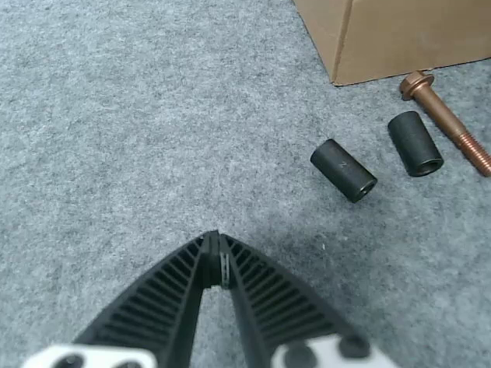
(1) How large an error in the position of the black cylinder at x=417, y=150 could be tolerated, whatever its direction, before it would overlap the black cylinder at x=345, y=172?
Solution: 2.4 centimetres.
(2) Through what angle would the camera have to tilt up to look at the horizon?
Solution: 61 degrees.
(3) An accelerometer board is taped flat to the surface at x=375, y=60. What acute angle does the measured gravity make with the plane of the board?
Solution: 9 degrees.
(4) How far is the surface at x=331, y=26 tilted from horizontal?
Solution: 86 degrees.
